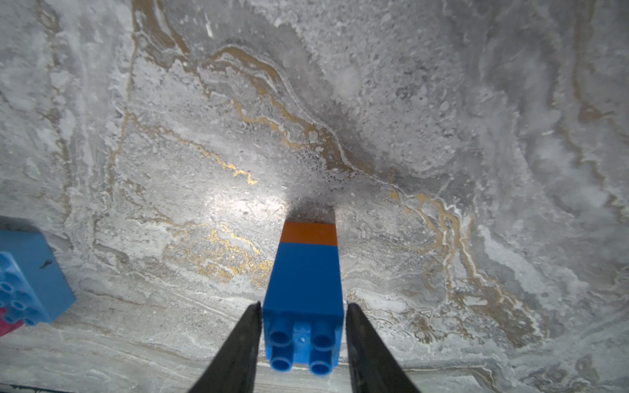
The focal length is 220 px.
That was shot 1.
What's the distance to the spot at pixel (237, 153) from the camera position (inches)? Judging by eye, the spot at pixel (237, 153) is 4.8 in from the camera.
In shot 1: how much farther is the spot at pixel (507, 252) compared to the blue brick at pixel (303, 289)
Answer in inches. The extra depth of the spot at pixel (507, 252) over the blue brick at pixel (303, 289) is 1.7 in.
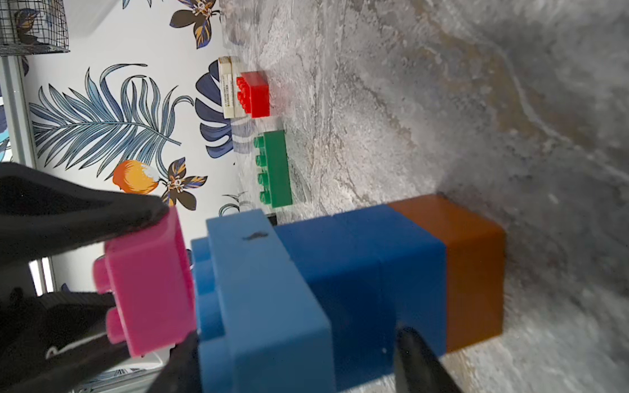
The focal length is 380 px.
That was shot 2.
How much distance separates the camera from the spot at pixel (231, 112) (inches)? The depth of the spot at pixel (231, 112) is 26.2 in.
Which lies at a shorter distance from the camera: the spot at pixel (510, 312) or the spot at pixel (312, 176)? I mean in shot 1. Of the spot at pixel (510, 312) and the spot at pixel (312, 176), the shallower in depth is the spot at pixel (312, 176).
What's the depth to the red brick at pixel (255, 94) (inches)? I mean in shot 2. Seen from the camera, the red brick at pixel (255, 94) lies at a depth of 14.2 in.
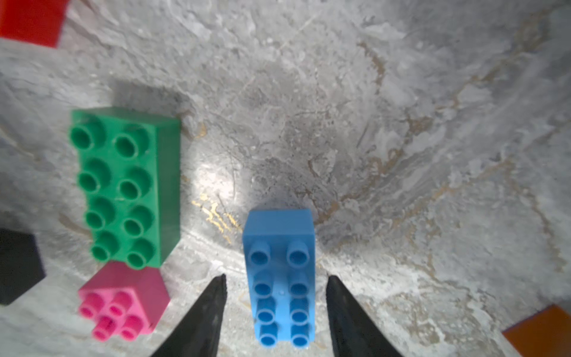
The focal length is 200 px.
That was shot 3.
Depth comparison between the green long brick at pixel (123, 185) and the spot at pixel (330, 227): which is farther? Comparing how far the green long brick at pixel (123, 185) and the spot at pixel (330, 227) are from the camera, the farther is the spot at pixel (330, 227).
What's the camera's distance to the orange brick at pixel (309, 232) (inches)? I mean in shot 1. From the lens, the orange brick at pixel (309, 232) is about 5.0 in away.
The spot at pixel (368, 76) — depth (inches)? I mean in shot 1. From where the picture was taken, the spot at pixel (368, 76) is about 4.1 in away.
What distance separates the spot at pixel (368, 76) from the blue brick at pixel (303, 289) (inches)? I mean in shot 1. A straight line from the spot at pixel (368, 76) to the blue brick at pixel (303, 289) would be 3.7 in long.
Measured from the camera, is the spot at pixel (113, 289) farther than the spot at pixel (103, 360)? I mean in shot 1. No
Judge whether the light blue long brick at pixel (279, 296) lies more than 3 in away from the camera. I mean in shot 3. Yes
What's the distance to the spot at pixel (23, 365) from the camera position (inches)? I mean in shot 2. In camera coordinates, the spot at pixel (23, 365) has a depth of 6.0 in.
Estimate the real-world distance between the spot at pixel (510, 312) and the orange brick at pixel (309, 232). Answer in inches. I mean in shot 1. The vector from the spot at pixel (510, 312) to the orange brick at pixel (309, 232) has a length of 6.2 in.
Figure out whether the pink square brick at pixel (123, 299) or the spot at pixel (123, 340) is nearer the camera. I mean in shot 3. When the spot at pixel (123, 340) and the pink square brick at pixel (123, 299) are compared by distance to the camera, the closer is the pink square brick at pixel (123, 299).
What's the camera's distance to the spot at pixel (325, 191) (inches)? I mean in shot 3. Looking through the camera, the spot at pixel (325, 191) is about 3.9 in away.
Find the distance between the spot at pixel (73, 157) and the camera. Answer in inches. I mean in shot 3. The camera is separated from the spot at pixel (73, 157) by 3.9 in.
